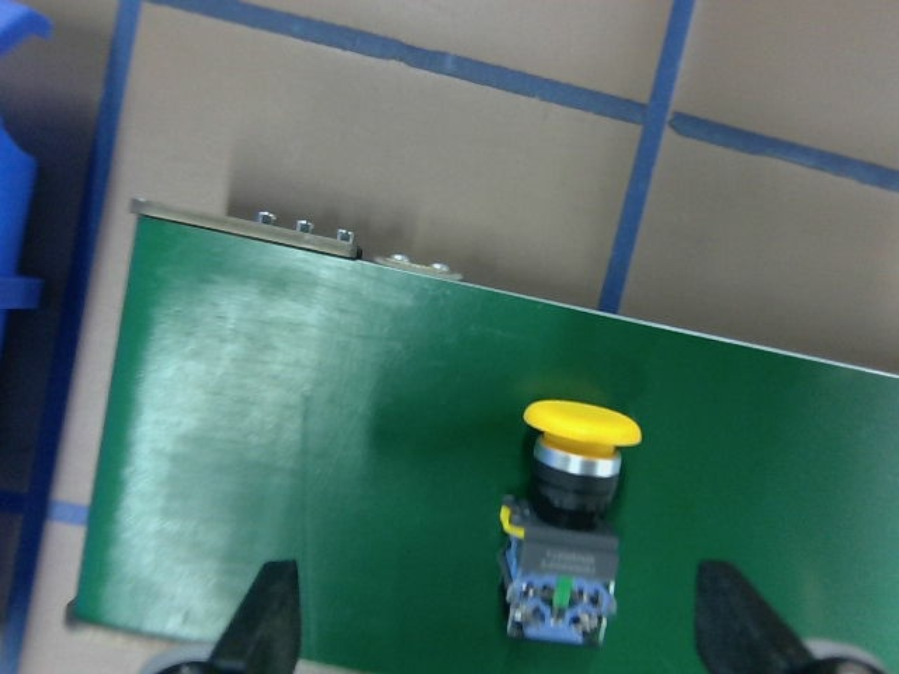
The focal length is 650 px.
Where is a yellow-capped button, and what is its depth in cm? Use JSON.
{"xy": [582, 428], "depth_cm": 23.0}
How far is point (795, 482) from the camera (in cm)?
25.0
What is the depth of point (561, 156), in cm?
30.1
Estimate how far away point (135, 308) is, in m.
0.230
